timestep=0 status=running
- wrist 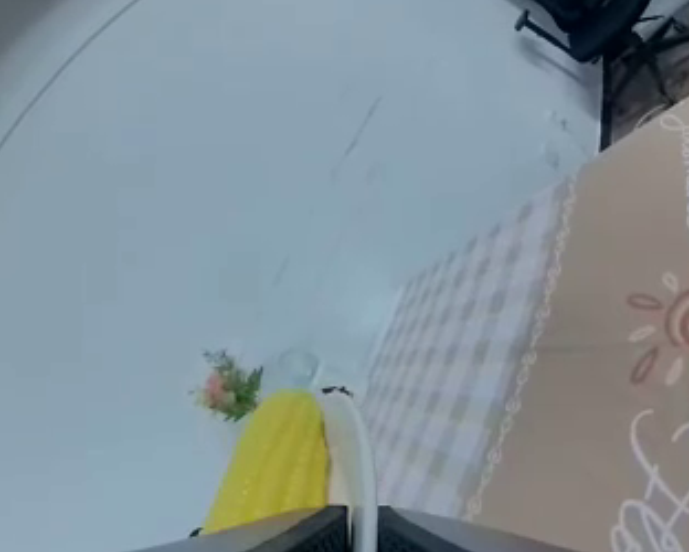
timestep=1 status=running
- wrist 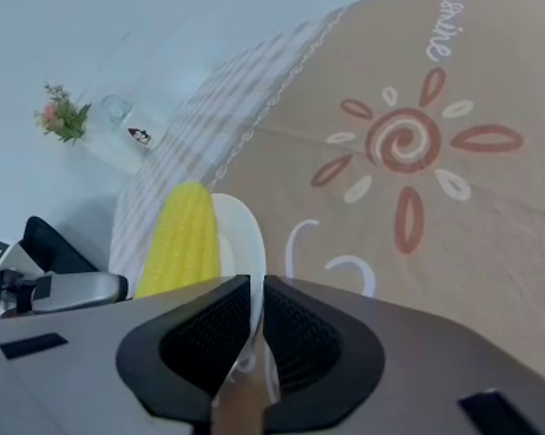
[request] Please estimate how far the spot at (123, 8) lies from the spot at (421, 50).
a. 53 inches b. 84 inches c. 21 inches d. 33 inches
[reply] d
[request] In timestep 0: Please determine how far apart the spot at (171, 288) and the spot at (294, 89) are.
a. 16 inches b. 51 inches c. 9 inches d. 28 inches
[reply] d
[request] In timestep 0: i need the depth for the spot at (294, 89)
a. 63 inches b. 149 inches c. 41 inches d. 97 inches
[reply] c
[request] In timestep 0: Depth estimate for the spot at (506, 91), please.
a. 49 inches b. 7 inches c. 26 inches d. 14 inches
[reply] a
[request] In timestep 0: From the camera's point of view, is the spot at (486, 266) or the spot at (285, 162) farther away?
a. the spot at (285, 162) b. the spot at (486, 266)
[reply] a
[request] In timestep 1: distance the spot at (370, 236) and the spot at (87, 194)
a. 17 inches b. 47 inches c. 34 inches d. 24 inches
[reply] c
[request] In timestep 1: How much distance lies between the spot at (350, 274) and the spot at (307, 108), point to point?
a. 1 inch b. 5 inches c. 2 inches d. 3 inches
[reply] b
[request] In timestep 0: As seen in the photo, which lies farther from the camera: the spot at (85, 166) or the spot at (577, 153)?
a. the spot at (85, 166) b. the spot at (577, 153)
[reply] b
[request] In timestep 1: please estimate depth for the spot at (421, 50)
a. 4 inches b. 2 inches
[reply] a
